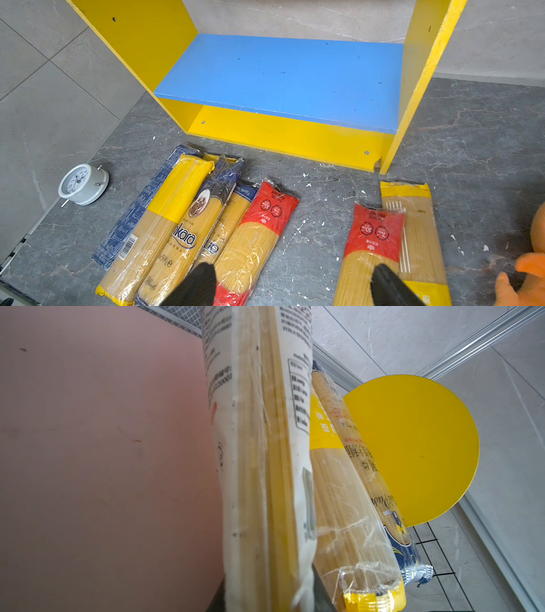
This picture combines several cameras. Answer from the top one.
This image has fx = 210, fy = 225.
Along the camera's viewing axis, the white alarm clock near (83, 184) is 487 mm out.
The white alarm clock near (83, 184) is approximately 98 mm in width.
